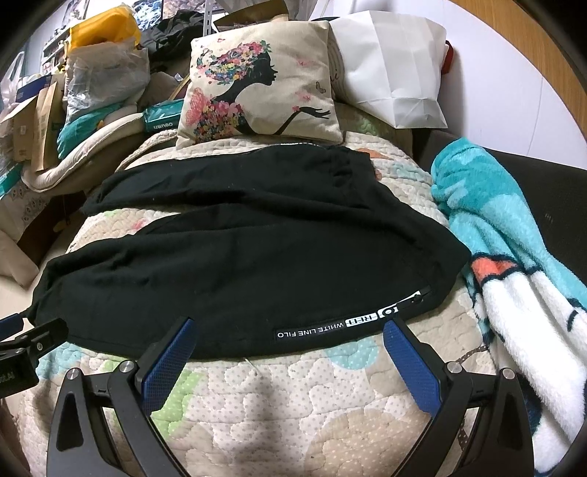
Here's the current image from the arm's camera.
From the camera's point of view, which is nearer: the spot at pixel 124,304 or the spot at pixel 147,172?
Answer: The spot at pixel 124,304
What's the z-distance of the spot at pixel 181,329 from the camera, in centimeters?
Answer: 9 cm
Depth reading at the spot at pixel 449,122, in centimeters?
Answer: 42 cm
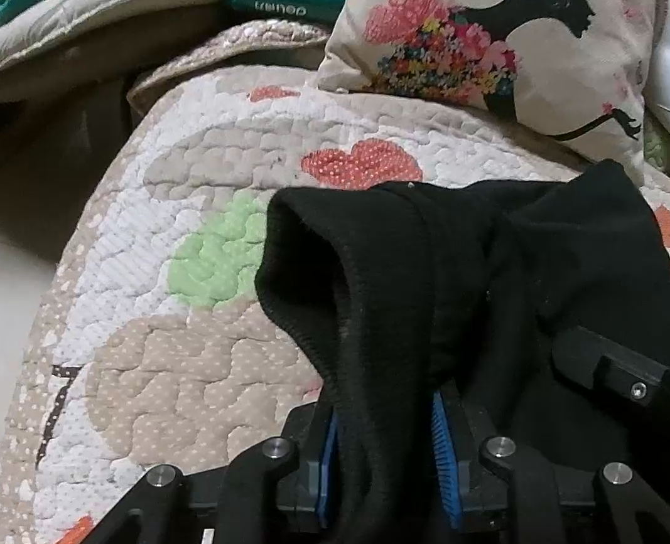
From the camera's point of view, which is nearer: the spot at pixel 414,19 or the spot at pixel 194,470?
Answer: The spot at pixel 194,470
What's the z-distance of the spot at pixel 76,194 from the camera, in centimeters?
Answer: 68 cm
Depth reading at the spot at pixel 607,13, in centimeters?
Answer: 25 cm
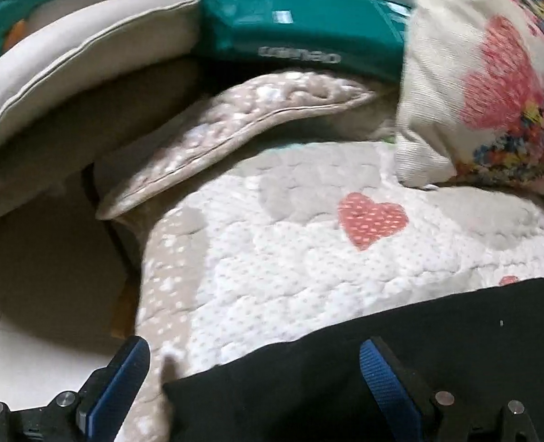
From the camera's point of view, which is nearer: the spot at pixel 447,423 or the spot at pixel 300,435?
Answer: The spot at pixel 447,423
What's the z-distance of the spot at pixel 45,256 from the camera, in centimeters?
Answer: 51 cm
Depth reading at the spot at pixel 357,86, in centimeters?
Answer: 21 cm
